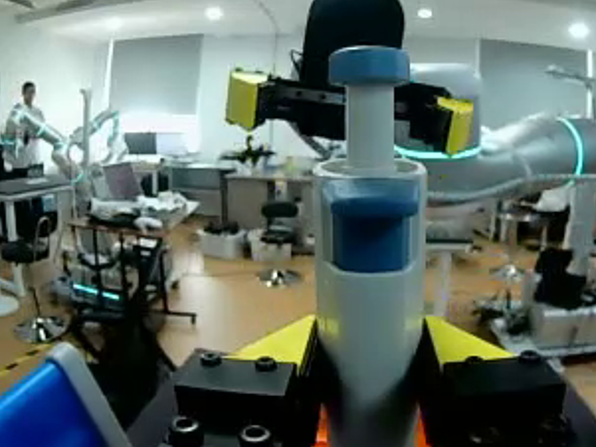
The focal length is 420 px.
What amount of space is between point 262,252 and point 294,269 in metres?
0.358

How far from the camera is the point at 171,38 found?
5.437m

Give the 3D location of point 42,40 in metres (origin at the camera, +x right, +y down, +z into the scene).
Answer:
(-3.532, -2.223, 4.478)

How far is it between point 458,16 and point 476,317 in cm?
318.9

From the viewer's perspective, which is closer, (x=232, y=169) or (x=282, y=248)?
(x=282, y=248)

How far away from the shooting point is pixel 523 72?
4.607m

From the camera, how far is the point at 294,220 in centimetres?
387.9

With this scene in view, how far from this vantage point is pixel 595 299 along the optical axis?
6.199 ft

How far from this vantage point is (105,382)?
1.116m

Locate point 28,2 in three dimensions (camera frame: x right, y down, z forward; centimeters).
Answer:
(-300.2, -213.8, 334.9)

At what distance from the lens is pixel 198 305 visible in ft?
9.254

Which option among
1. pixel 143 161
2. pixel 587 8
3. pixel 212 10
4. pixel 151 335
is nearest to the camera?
pixel 151 335

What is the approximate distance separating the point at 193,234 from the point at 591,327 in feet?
13.004

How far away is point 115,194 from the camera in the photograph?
2100mm

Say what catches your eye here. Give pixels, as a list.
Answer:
- pipette [371,301]

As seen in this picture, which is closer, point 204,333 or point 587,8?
point 204,333

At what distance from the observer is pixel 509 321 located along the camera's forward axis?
217.5 centimetres

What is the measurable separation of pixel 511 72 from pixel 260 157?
11.043 ft
